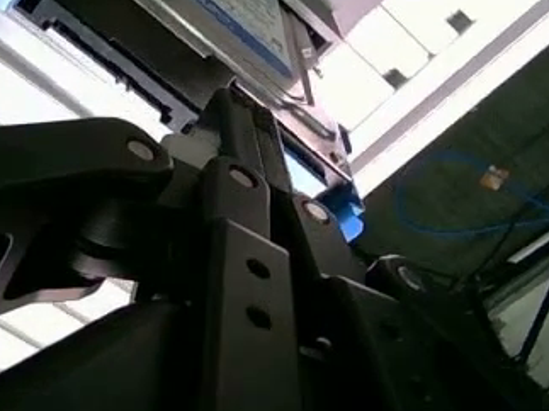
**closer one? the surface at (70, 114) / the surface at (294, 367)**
The surface at (294, 367)

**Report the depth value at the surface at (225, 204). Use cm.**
11.0 centimetres

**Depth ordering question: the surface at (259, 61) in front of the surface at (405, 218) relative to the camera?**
Yes

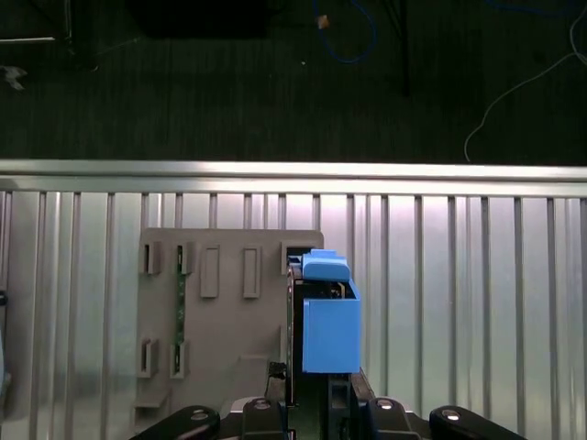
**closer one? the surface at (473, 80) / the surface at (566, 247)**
The surface at (566, 247)

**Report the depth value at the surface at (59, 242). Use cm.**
41.3 centimetres

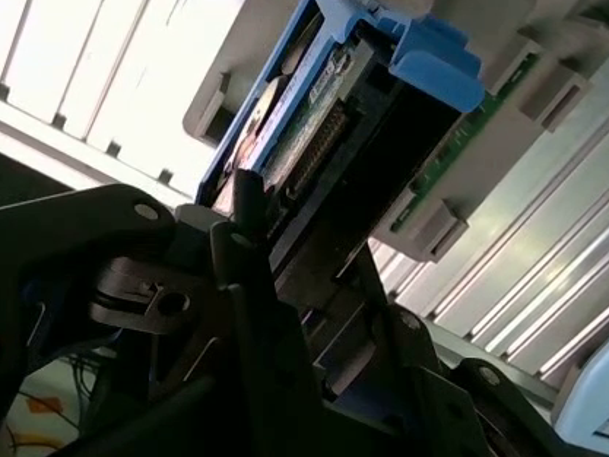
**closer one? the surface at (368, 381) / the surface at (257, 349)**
The surface at (257, 349)

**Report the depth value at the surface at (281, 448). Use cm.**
7.1 centimetres

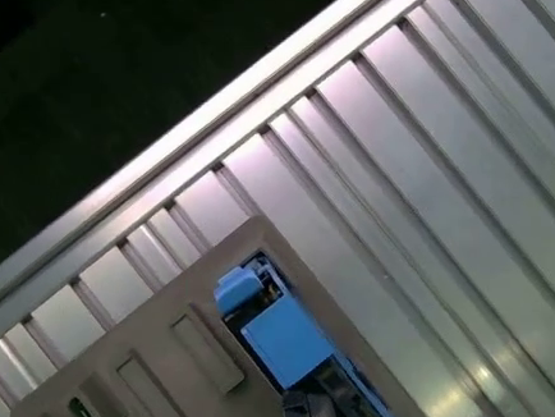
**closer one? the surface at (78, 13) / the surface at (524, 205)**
The surface at (524, 205)

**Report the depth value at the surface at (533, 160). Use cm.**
33.8 centimetres

